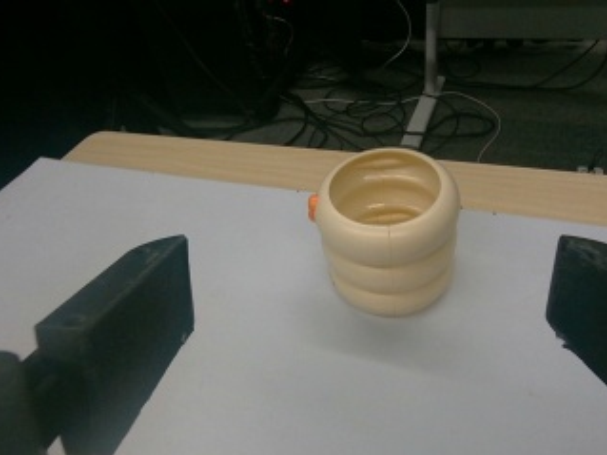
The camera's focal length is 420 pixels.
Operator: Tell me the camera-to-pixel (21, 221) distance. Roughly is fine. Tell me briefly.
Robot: 51 cm.
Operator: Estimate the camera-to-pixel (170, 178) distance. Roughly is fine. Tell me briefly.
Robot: Somewhere near 51 cm.
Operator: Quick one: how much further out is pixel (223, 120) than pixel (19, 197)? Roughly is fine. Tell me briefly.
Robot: Pixel (223, 120) sits 129 cm further back.
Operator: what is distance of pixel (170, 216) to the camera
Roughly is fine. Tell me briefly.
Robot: 46 cm from the camera.
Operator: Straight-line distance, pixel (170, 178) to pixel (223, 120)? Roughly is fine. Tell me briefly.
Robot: It's about 140 cm.
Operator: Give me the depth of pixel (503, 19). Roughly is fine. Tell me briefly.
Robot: Roughly 133 cm.
